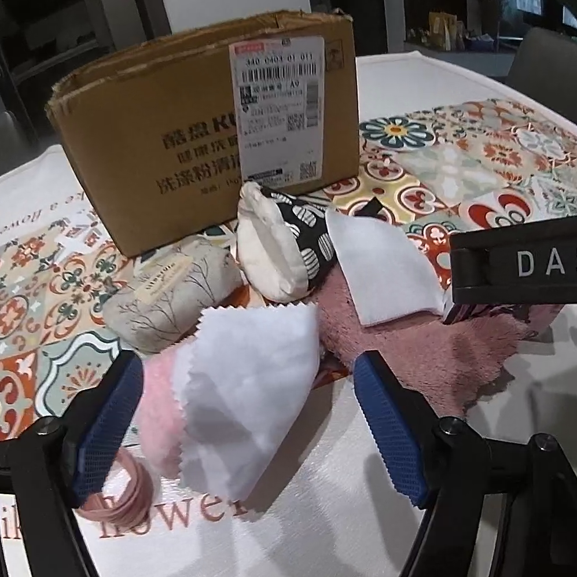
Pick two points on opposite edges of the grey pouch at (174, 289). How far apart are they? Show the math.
Actual size ≈ 9.0 cm
Edge pixels: (120, 337), (223, 248)
Apparent size = √((223 - 120)² + (337 - 248)²) = 136 px
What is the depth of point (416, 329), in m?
0.18
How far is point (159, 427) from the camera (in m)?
0.14
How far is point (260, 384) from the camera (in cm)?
14.4
